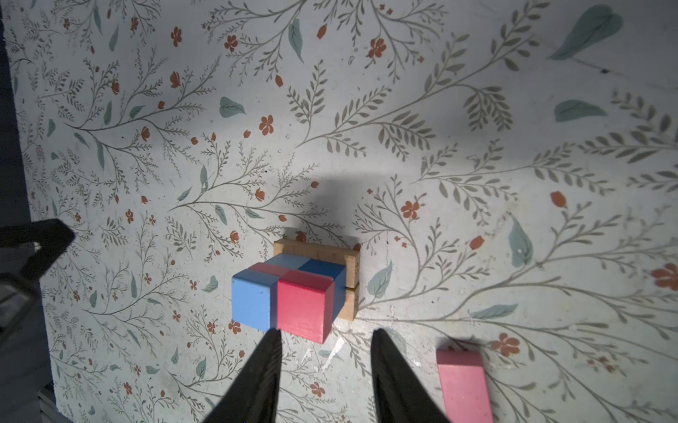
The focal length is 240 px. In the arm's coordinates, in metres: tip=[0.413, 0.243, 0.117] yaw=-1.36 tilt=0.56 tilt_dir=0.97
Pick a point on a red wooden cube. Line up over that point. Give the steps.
Red wooden cube: at (304, 289)
Spot straight below the gripper: (376, 263)
Offset right in the image ≈ -0.029 m
Offset up in the image ≈ 0.001 m
Image right, in the arm's axes = (cos(yaw), sin(yaw)) = (cos(-1.36), sin(-1.36)) = (0.209, -0.978)
Image up, in the arm's axes = (-sin(yaw), cos(yaw)) = (0.978, 0.209)
Move = offset right · image right + offset up · image up = -0.029 · (0.209, -0.978) + 0.001 · (0.978, 0.209) = (-0.005, 0.029) m
Target = tip + move = (0.413, 0.243) + (-0.005, 0.029) = (0.408, 0.272) m
Distance to move = √((-0.005)² + 0.029²) = 0.029 m
Already lined up (within 0.02 m)? 0.029 ≥ 0.02, so no
